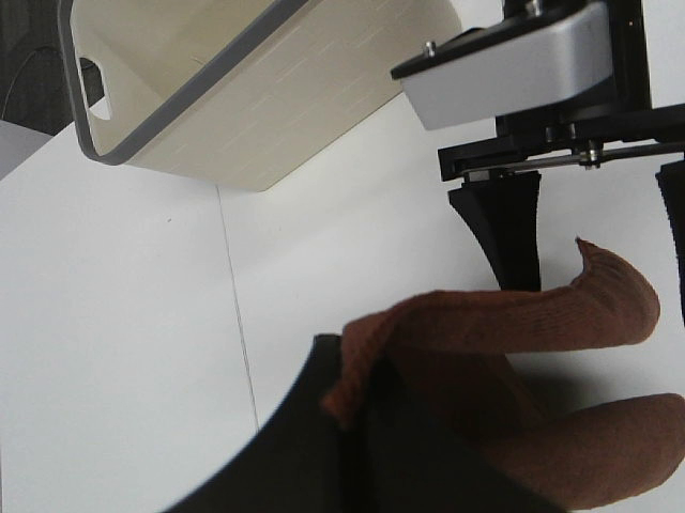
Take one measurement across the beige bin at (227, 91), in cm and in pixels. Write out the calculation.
Real size: about 34.0 cm
Edge pixels: (71, 95), (395, 95)
Size in the image = 395 - 71 = 324 px
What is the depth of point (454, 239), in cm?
50.6
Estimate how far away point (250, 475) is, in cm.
6.7
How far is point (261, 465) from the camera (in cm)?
7.0
